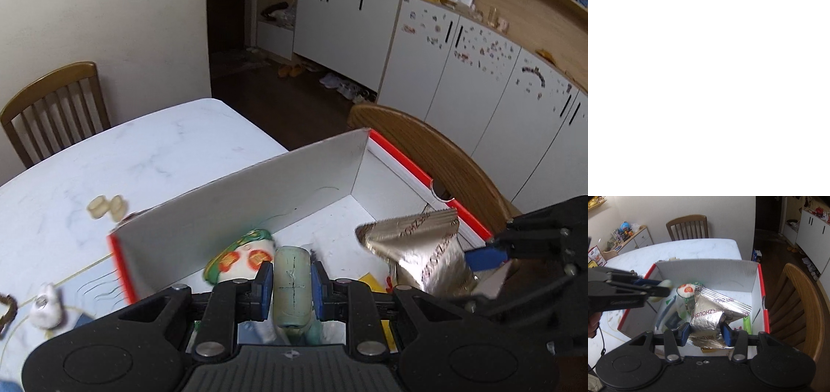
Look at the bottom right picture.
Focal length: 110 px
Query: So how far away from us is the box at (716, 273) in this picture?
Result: approximately 28.6 cm
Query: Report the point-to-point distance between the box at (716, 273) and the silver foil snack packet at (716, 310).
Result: approximately 17.1 cm
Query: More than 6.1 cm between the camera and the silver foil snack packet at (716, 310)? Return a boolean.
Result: true
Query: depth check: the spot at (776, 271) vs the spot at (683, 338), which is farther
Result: the spot at (776, 271)
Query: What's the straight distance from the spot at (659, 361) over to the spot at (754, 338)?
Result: approximately 7.4 cm
